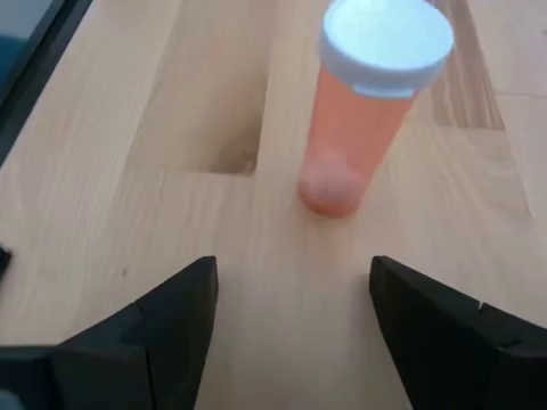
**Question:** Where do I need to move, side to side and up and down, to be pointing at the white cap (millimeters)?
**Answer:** right by 15, up by 62

